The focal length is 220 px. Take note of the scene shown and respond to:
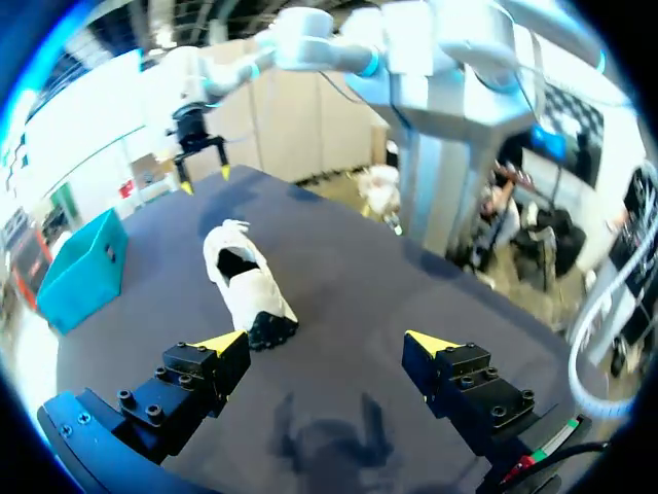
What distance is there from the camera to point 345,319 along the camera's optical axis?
1.036 feet

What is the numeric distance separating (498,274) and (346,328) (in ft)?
5.612

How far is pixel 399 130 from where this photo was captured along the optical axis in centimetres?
65.0

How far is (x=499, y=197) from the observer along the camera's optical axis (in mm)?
1215

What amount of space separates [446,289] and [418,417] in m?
0.229

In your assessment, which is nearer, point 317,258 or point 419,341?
point 419,341

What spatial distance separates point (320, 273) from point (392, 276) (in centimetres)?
13.1

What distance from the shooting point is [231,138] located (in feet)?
6.097

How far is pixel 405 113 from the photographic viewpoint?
50.1 centimetres

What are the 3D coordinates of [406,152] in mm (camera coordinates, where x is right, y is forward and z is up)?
(291, 701, 363)

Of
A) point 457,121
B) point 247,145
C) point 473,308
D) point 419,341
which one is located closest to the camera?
point 419,341

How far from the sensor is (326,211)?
576mm

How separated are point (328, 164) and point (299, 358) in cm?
277.5

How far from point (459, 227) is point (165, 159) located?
2.097 meters

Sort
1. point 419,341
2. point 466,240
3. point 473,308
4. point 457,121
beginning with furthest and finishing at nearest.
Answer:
point 466,240
point 457,121
point 473,308
point 419,341

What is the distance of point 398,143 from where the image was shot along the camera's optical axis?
0.715 metres

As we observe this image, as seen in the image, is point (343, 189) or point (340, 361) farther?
point (343, 189)

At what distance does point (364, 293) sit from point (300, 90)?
8.064 ft

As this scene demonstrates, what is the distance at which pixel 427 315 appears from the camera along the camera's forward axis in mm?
308

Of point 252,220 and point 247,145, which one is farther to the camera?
point 247,145

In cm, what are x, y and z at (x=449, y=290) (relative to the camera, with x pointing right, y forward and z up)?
(22.0, 34.3, -7.0)

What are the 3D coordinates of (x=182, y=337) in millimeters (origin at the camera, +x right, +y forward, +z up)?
(-241, 284, -141)

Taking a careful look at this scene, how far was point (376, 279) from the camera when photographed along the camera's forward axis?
377 mm
